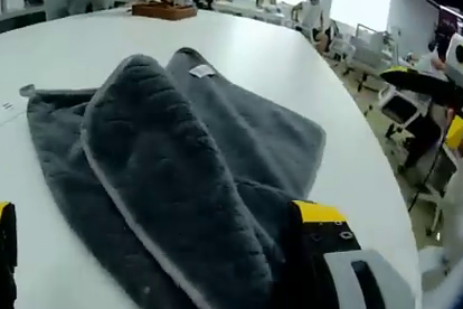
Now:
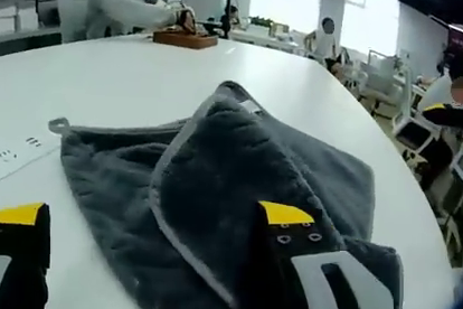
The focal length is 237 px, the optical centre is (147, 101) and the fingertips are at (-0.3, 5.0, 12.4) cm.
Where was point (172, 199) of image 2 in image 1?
[97, 138]
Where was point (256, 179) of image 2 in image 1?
[159, 120]
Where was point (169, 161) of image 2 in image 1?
[93, 106]
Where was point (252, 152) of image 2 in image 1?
[155, 98]
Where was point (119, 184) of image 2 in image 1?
[69, 132]
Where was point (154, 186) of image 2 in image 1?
[84, 126]
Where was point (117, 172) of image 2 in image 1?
[71, 125]
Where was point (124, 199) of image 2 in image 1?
[71, 143]
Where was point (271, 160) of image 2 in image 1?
[170, 105]
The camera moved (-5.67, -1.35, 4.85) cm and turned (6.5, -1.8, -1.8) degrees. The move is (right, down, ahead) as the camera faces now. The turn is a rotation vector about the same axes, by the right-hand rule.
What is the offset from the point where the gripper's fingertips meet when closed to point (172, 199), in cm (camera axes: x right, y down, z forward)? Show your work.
In image 1: (97, 138)
Lens distortion: small
Without the rotation = (97, 138) rotated by (-6.5, 1.8, 1.8) degrees = (102, 164)
Shift in x = 102 − 172 = -70 px
Pixels from centre = 102 − 147 = -45 px
Depth = (focal length × move right − pixels from centre × move ahead) ÷ shift = (237 × (-5.67) − (-45) × 4.85) ÷ (-70) = (-1343.79 − (-218.25)) ÷ (-70) = -1125.54 ÷ (-70) = 16.1 cm
Right of the camera ≈ 1.8 cm
Down from the camera ≈ 7.1 cm
From the fingertips = (right, down, depth) − fingertips = (1.8, 7.1, 16.1) − (-0.3, 5.0, 12.4) = (2.1, 2.1, 3.7) cm
Would closing now pinch that exact spot? no
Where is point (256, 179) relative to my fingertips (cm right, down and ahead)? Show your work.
In image 1: (159, 120)
Lens distortion: too large to triangulate
Depth by eye ≈ 13.5 cm
Right of the camera ≈ 7.0 cm
Down from the camera ≈ 5.0 cm
From the fingertips = (right, down, depth) − fingertips = (7.0, 5.0, 13.5) − (-0.3, 5.0, 12.4) = (7.3, 0.0, 1.1) cm
Would closing now pinch that exact spot? no
